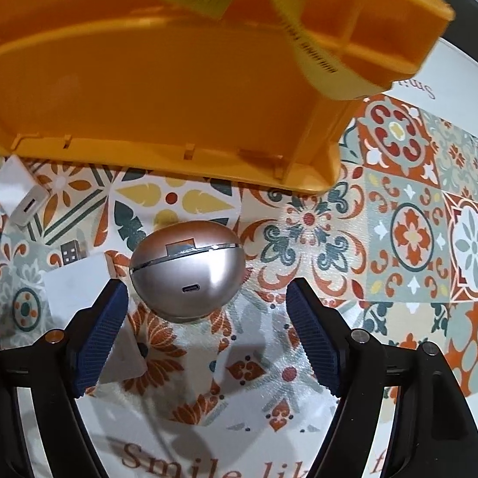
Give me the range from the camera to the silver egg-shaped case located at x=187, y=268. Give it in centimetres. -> 13.0 centimetres or so.
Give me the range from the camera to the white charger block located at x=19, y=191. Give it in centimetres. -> 15.7 centimetres or so.
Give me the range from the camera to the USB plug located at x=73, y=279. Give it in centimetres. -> 14.1 centimetres or so.
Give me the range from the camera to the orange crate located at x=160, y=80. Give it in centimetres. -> 10.7 centimetres or so.
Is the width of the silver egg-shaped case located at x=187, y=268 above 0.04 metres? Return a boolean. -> true
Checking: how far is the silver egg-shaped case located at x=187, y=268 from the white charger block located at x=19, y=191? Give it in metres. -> 0.135 metres or so.
